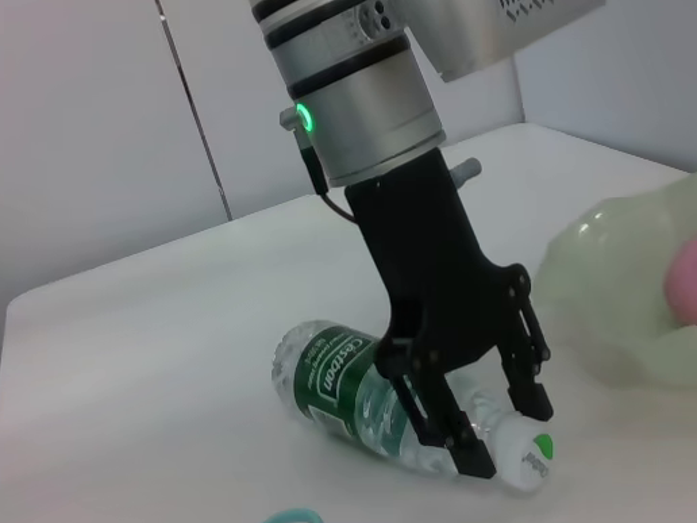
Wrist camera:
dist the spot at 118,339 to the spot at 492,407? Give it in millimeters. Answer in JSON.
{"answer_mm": 380}

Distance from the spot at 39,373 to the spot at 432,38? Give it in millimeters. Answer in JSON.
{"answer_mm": 482}

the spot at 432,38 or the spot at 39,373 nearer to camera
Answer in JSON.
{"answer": "spot at 432,38"}

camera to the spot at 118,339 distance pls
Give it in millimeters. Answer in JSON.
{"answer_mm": 681}

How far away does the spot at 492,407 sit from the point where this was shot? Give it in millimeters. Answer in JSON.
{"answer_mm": 405}

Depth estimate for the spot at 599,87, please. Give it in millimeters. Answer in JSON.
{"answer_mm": 798}

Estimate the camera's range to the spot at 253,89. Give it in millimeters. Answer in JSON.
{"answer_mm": 875}

